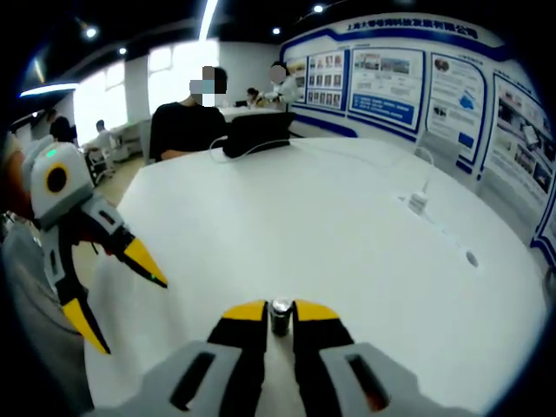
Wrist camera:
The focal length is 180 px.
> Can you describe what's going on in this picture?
A gripper with yellow-tipped fingers holds a small shiny metal piece over a white table, with a second gripper on the left, people in the background and display panels along the wall.
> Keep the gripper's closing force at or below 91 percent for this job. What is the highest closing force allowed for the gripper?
91 percent
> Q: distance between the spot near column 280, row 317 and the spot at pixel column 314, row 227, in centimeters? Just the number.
16.7
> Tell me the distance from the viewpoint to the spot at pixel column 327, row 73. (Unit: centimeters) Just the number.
234.7
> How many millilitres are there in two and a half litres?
There are 2,500 millilitres in two and a half litres.
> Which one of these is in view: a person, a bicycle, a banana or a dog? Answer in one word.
Person
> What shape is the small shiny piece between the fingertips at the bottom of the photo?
A short cylinder
